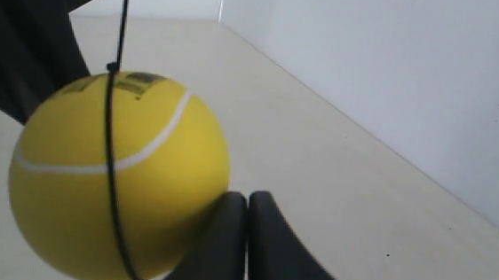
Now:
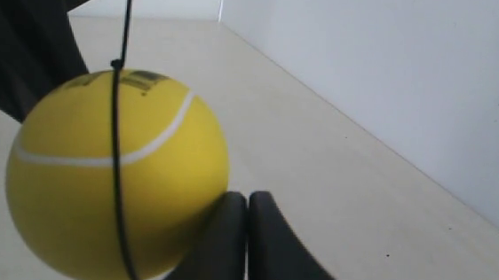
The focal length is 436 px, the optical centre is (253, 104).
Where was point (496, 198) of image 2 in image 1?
[496, 199]
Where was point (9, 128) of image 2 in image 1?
[11, 129]
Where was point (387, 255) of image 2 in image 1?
[387, 255]
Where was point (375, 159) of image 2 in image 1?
[375, 160]
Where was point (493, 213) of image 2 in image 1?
[493, 213]
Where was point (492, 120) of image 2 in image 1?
[492, 120]
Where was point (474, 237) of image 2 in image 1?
[474, 237]
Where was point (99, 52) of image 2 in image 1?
[99, 52]
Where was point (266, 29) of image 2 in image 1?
[267, 29]
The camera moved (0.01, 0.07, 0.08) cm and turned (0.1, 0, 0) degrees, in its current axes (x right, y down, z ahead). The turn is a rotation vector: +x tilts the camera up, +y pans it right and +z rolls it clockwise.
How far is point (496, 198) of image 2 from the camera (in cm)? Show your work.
In image 1: (496, 199)
Lens distortion: small
Without the rotation = (496, 199) rotated by (-0.1, 0, 0) degrees = (496, 200)
Disparity in y = 200 - 198 = 2 px, too small to triangulate
Depth ≈ 42.1 cm
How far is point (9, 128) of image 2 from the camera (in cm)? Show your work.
In image 1: (11, 129)
Lens distortion: small
Without the rotation = (11, 129) rotated by (-0.1, 0, 0) degrees = (11, 130)
Disparity in x = 11 - 9 = 2 px, too small to triangulate
Depth ≈ 43.6 cm
